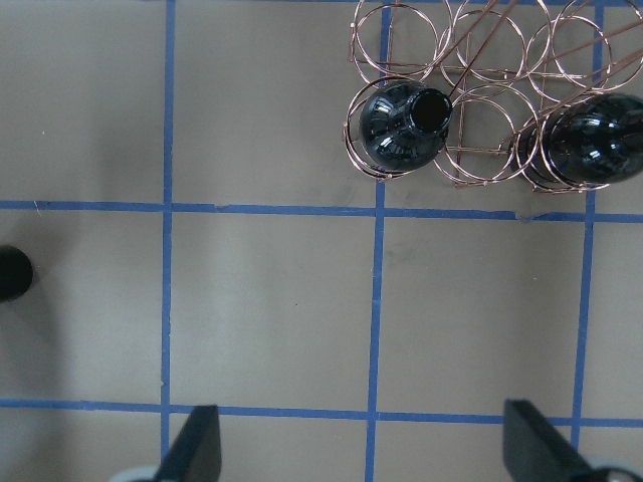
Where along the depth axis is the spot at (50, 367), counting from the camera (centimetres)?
55.0 cm.
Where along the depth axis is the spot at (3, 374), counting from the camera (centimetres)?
55.2 cm.
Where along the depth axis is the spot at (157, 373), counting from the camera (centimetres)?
54.7 cm.
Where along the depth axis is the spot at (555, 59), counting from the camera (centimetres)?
50.1 cm.
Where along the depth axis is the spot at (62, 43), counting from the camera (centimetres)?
52.4 cm.
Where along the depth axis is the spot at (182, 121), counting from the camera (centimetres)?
52.7 cm.
